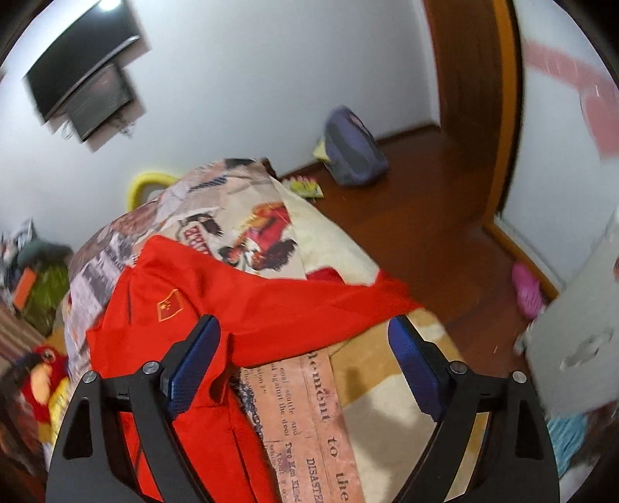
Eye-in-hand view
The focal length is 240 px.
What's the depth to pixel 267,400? 24.7 centimetres
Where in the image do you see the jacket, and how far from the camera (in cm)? 216,308, 33.5 centimetres
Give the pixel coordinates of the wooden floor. 426,202
